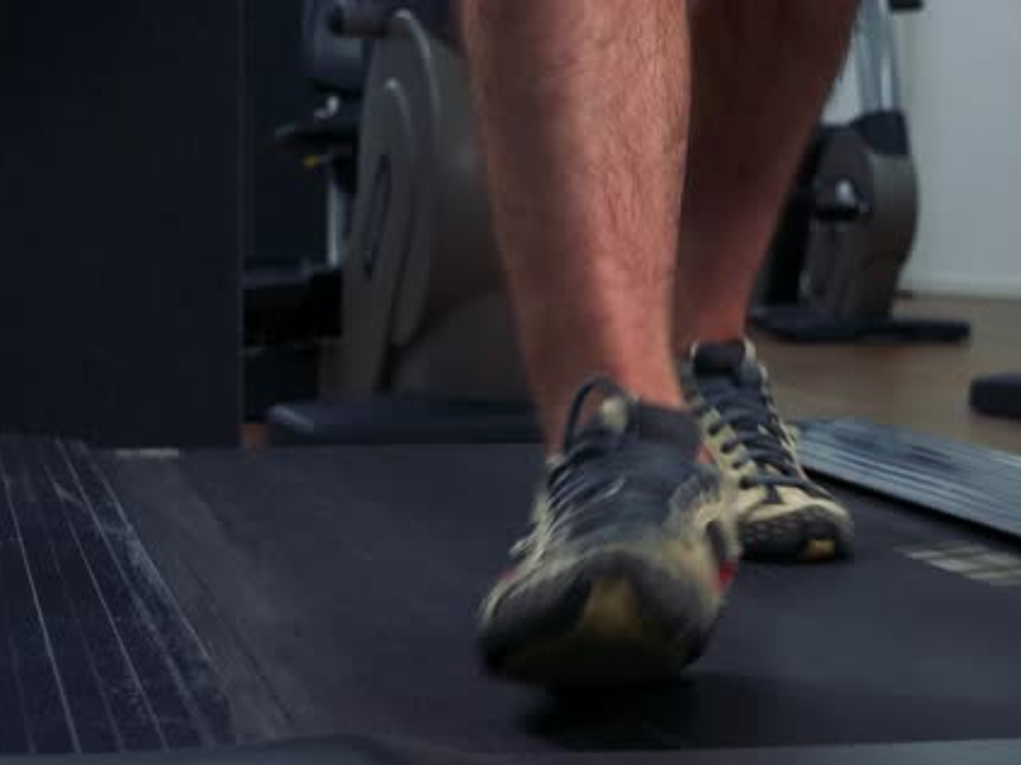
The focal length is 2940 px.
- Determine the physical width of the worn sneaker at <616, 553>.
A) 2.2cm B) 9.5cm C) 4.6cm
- B) 9.5cm
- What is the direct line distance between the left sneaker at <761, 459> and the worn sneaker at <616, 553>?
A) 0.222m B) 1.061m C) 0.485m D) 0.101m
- C) 0.485m
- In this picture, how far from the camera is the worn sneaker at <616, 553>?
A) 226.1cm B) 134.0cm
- B) 134.0cm
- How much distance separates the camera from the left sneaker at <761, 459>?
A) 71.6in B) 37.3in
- A) 71.6in
